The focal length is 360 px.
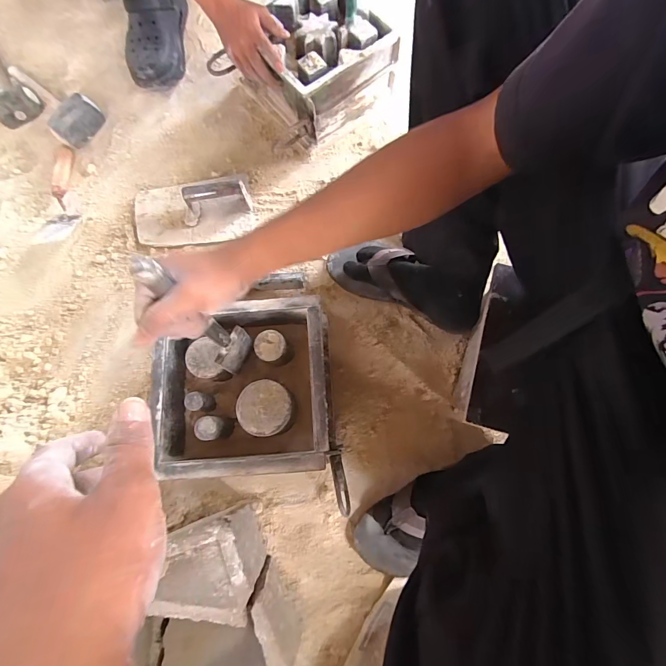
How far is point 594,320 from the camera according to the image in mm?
299

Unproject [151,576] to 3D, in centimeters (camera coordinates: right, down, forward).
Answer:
(-6.4, 8.6, 12.7)

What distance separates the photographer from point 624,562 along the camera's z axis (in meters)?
0.23

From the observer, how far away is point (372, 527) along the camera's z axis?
1.765ft

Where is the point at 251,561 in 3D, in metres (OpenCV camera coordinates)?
(-0.109, 0.305, 0.478)

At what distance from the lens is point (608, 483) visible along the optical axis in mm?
267

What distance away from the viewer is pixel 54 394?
0.61 m

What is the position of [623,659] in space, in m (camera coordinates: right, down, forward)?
(0.159, 0.178, 0.196)

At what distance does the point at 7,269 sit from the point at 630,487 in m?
0.96

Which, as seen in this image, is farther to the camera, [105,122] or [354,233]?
[105,122]

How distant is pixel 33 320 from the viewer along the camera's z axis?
0.65 metres

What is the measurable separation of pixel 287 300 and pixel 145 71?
0.59 meters

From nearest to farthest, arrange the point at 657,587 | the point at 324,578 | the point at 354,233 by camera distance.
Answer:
1. the point at 657,587
2. the point at 354,233
3. the point at 324,578

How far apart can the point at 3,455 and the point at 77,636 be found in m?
0.60

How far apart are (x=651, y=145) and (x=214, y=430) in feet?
1.66

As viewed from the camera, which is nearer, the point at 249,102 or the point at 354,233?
the point at 354,233

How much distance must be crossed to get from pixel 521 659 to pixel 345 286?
51.3 centimetres

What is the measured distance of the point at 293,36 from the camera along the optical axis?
0.65 m

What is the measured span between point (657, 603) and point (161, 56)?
1.01 m

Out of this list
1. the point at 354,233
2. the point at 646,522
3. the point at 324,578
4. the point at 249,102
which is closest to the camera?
the point at 646,522

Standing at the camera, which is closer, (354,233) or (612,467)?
(612,467)

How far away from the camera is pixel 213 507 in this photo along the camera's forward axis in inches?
21.82

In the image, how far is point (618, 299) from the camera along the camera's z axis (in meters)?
0.29
